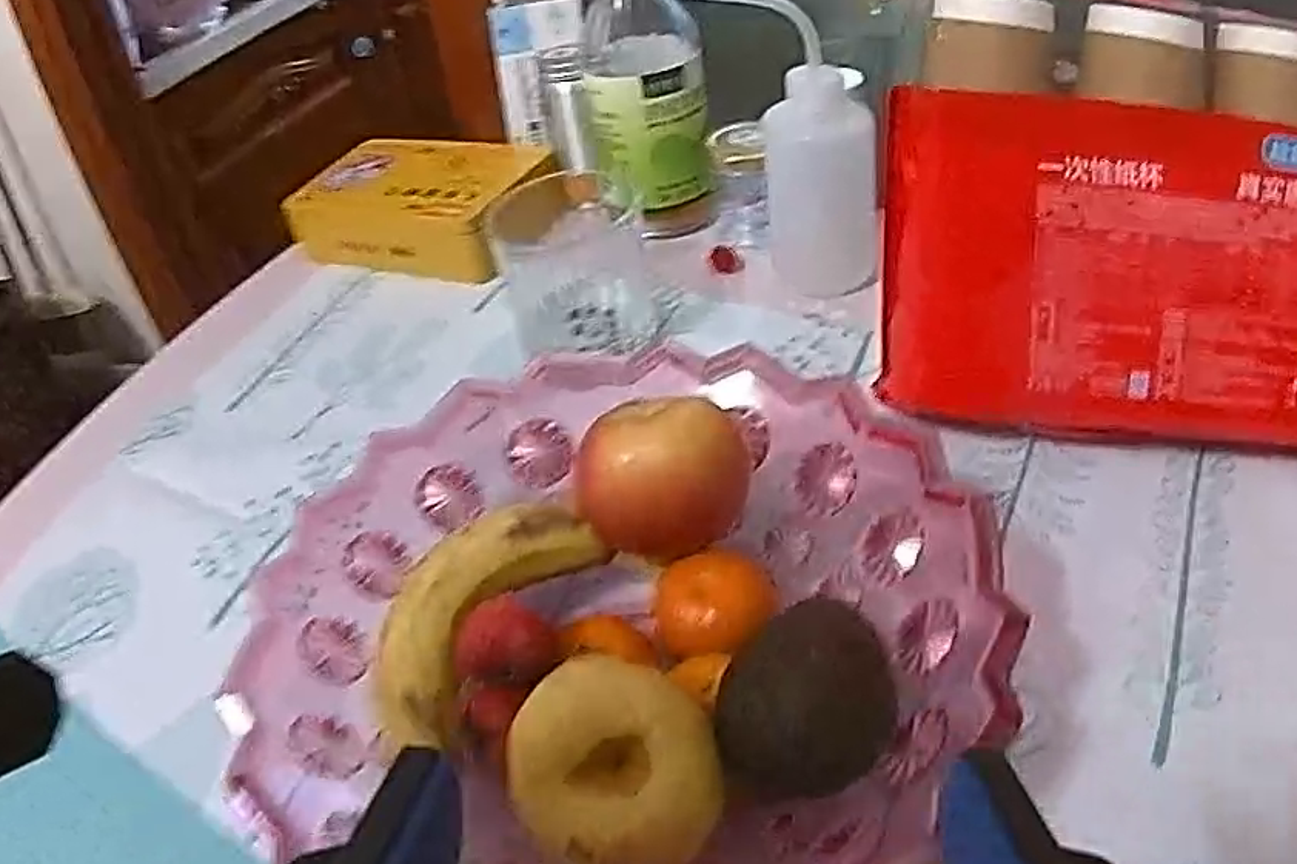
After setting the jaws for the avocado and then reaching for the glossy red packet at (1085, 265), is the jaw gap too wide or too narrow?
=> Too narrow.
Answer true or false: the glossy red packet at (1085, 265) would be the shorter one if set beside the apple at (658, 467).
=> False.
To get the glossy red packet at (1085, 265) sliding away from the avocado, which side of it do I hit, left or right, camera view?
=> Left.
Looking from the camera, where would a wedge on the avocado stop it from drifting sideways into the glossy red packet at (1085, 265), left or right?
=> Right.
